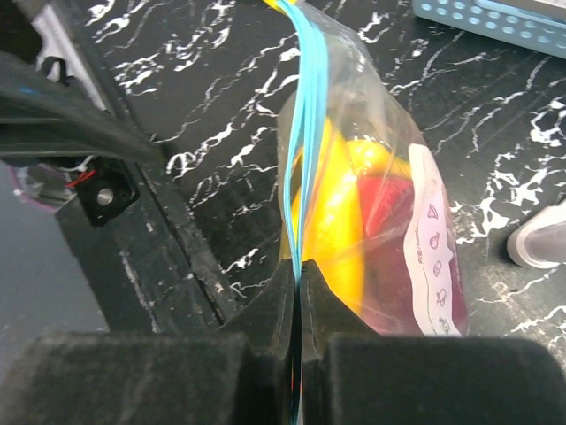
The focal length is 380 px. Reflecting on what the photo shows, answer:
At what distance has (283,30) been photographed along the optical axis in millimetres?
415

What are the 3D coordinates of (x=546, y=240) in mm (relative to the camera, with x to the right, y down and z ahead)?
(159, 17, 221)

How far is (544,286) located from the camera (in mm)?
300

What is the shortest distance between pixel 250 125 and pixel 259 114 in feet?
0.048

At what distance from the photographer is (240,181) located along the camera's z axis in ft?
1.333

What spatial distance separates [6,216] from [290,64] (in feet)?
1.356

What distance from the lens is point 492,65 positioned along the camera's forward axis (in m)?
0.338

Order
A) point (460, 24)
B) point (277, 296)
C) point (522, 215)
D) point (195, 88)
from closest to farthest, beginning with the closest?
point (277, 296)
point (522, 215)
point (460, 24)
point (195, 88)

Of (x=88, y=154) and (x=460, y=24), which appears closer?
(x=88, y=154)

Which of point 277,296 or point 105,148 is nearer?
point 277,296

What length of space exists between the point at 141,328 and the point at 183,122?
0.231m

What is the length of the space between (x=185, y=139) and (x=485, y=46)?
319mm

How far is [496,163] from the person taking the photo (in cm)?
32.5

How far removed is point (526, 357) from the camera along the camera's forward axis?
3.2 centimetres

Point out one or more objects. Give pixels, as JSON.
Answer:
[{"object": "zipper", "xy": [309, 133]}]

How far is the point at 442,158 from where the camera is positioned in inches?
13.43

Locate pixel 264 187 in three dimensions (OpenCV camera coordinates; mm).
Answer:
(-18, -26, 396)

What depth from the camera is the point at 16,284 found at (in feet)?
1.604
